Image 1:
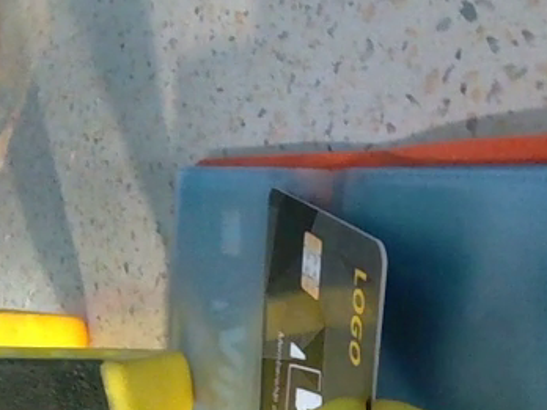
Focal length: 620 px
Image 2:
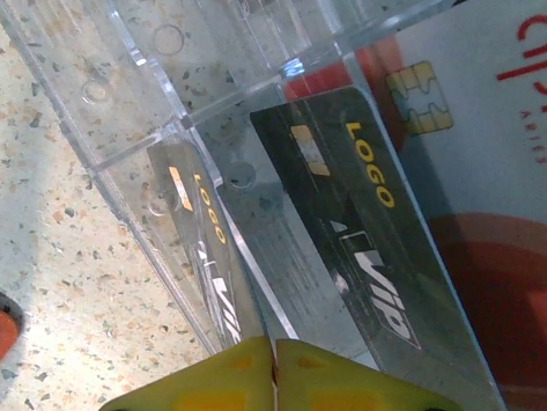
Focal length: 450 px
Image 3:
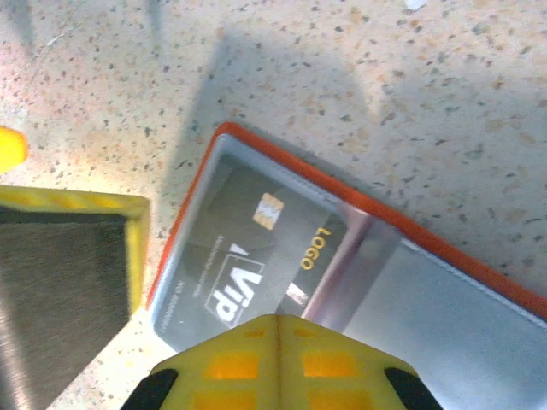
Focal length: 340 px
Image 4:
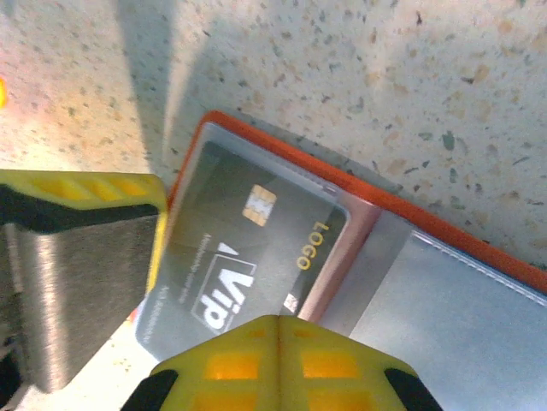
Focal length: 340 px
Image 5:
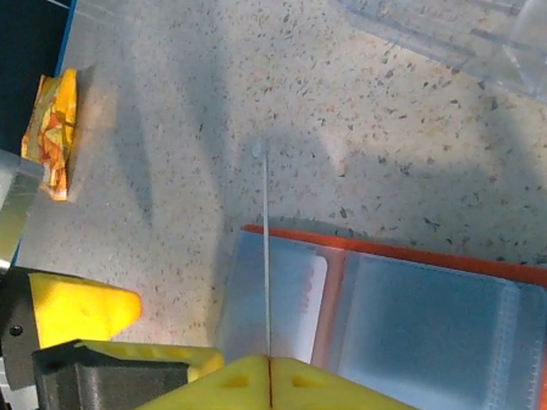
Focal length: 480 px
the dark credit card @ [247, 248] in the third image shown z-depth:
13 centimetres
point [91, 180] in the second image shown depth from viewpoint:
13 centimetres
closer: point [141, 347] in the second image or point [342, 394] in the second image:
Point [342, 394] in the second image
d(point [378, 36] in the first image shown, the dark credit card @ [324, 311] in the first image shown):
6 centimetres
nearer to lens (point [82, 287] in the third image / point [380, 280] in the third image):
Point [82, 287] in the third image
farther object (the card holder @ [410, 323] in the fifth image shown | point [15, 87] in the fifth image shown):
Point [15, 87] in the fifth image shown
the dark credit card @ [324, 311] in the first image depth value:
11 centimetres
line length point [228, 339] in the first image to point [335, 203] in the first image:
5 centimetres
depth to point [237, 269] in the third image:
14 centimetres
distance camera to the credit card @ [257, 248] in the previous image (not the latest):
10 centimetres
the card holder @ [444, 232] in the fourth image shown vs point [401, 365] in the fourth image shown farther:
The card holder @ [444, 232] in the fourth image shown
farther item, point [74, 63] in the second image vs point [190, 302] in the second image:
Point [190, 302] in the second image
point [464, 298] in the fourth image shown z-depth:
8 centimetres
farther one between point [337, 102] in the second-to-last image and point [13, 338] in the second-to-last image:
Point [337, 102] in the second-to-last image
